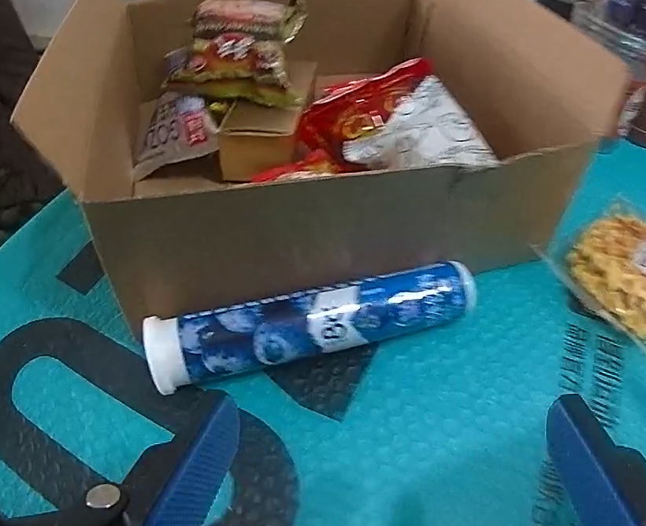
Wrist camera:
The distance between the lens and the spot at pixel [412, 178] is 6.8 inches.
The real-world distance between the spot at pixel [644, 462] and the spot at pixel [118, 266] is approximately 7.0 inches.
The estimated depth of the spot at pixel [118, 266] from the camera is 6.8 inches.
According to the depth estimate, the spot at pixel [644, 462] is 2.9 inches from the camera.
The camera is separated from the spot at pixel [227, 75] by 10.4 inches.
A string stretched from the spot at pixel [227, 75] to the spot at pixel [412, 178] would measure 5.9 inches.
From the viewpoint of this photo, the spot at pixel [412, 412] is 7.7 inches away.
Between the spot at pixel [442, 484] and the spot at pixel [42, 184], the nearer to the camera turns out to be the spot at pixel [442, 484].
